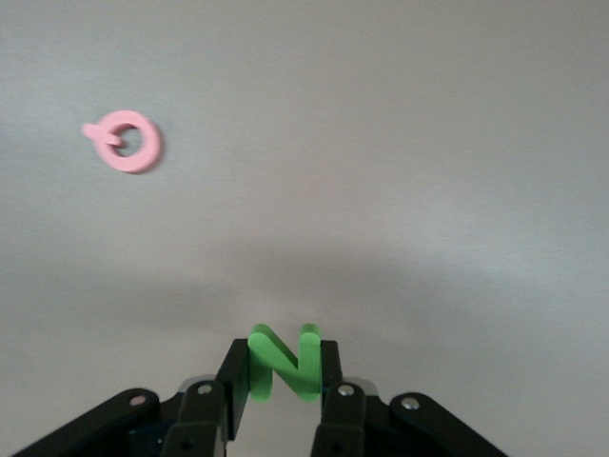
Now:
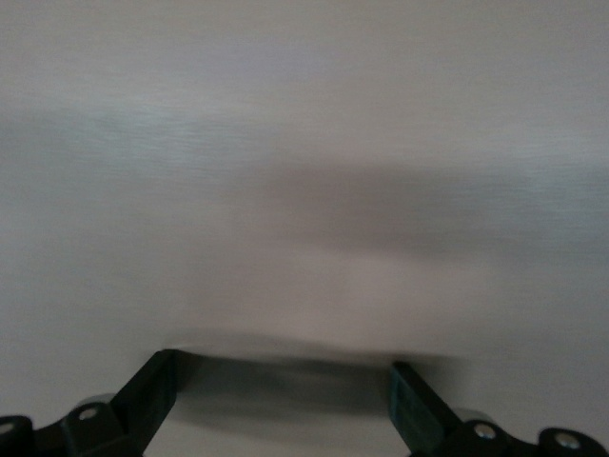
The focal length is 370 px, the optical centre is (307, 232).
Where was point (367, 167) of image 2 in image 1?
[504, 190]
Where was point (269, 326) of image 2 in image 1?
[437, 271]
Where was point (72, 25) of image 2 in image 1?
[366, 77]
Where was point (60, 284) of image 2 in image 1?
[313, 228]
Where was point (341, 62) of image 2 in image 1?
[501, 134]
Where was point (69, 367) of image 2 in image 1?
[304, 285]
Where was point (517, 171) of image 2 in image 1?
[570, 206]
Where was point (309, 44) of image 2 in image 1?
[488, 122]
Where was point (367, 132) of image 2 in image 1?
[507, 173]
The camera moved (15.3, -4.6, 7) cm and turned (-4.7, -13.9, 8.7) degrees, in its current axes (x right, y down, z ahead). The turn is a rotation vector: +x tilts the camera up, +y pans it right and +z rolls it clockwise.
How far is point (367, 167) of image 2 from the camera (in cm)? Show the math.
Same point in image 1: (504, 190)
Lens distortion: small
Corrected for the turn = (504, 190) rotated by (4.7, 13.9, -8.7) degrees = (631, 105)
Shift in x = 631 - 367 = 264 px
Pixels from centre = 631 - 307 = 324 px
Depth = (focal length × move right - pixels from centre × move ahead) / shift = (370 × 15.3 - 324 × 7) / 264 = (5661 - 2268) / 264 = 3393 / 264 = 12.9 cm
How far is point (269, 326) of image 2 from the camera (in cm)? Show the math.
Same point in image 1: (437, 271)
Lens distortion: small
Corrected for the turn = (437, 271) rotated by (4.7, 13.9, -8.7) degrees = (552, 214)
Shift in x = 552 - 269 = 283 px
Pixels from centre = 552 - 307 = 245 px
Depth = (focal length × move right - pixels from centre × move ahead) / shift = (370 × 15.3 - 245 × 7) / 283 = (5661 - 1715) / 283 = 3946 / 283 = 13.9 cm
